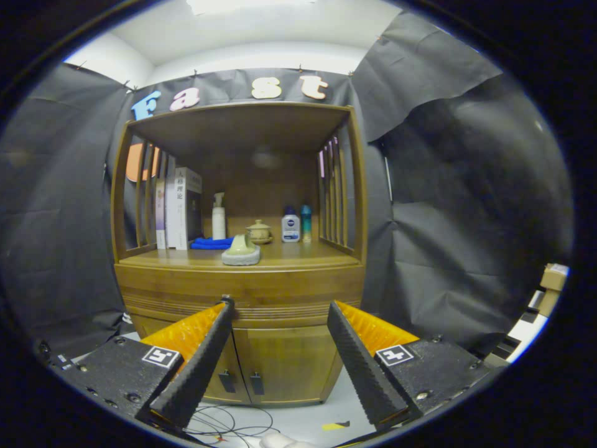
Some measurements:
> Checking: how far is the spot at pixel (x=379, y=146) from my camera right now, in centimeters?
~103.0 cm.
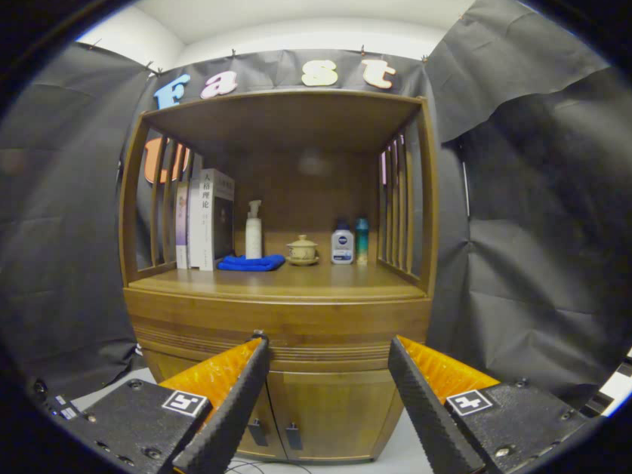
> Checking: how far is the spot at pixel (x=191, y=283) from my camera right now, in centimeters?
~40.8 cm.
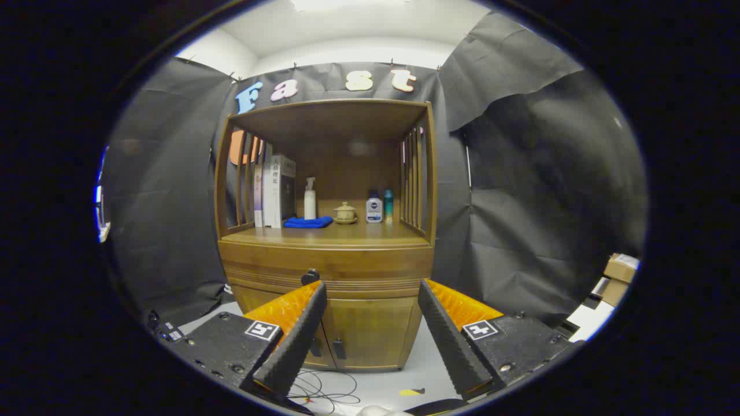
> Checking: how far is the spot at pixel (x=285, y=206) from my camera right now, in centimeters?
~60.6 cm.
